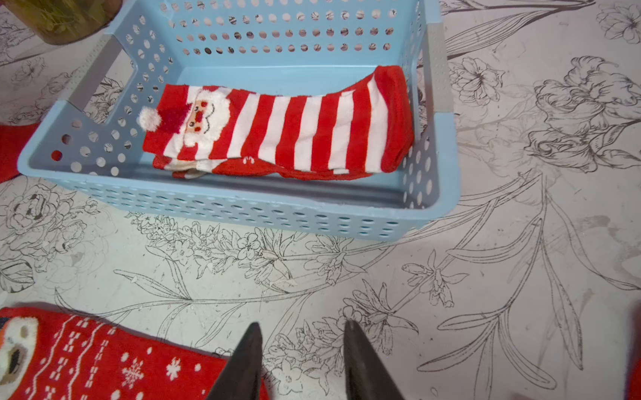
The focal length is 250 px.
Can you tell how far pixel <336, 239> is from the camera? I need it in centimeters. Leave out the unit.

21.7

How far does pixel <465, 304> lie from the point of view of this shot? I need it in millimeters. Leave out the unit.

193

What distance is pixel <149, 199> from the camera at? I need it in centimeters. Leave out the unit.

18.6

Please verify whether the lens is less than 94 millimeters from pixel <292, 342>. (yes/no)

No

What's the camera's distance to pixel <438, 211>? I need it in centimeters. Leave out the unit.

13.5

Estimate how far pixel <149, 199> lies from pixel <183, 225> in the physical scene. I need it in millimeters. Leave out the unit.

50

